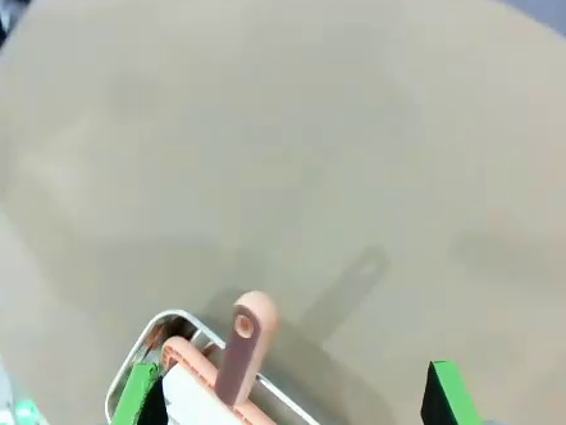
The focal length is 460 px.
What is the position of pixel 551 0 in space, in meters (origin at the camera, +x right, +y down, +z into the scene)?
(0.749, -0.626, 1.066)

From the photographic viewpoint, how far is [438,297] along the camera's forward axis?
1.047 feet

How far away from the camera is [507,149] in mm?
319

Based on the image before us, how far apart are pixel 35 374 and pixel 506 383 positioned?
47.3cm

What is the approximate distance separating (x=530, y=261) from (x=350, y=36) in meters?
0.238

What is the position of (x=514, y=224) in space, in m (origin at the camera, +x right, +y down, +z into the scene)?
(0.168, 0.006, 0.308)

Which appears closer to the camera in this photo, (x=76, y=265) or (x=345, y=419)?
(x=345, y=419)

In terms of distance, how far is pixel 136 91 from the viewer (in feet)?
1.492

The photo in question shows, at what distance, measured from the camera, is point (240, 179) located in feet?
1.286

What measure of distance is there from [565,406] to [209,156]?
14.07 inches

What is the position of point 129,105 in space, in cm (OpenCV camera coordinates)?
(-15.8, -11.3, 45.4)

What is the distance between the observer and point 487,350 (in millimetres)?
299

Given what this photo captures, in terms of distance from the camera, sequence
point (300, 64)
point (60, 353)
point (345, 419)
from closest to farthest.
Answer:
point (345, 419) → point (300, 64) → point (60, 353)

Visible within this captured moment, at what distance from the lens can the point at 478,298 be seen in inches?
12.15

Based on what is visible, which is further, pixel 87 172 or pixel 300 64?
pixel 87 172

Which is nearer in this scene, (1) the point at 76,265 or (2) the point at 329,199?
(2) the point at 329,199

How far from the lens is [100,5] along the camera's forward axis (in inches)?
19.99

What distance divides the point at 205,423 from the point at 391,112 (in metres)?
0.285

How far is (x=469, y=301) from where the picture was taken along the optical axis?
12.23 inches

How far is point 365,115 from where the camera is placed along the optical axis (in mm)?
363

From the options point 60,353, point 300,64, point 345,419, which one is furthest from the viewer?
point 60,353

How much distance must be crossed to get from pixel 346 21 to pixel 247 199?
180 millimetres

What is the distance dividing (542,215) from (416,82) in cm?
14.3
